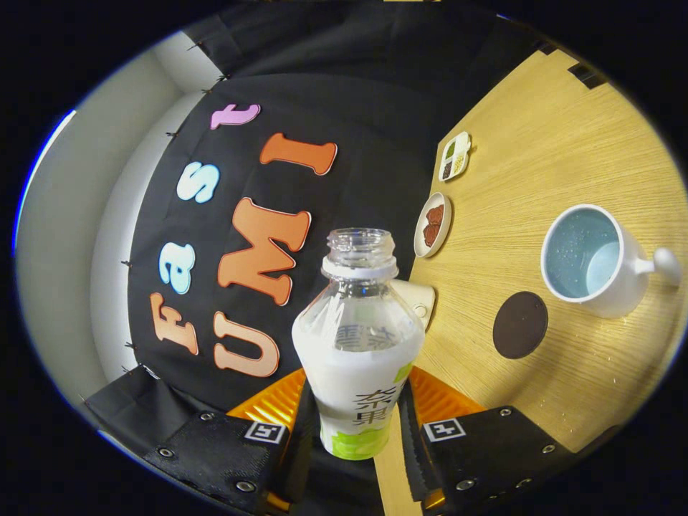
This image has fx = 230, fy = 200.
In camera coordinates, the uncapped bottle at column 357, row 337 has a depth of 8.3 centimeters.
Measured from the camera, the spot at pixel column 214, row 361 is 76.8 centimeters away.
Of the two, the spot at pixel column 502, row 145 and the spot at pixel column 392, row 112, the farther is the spot at pixel column 392, row 112.
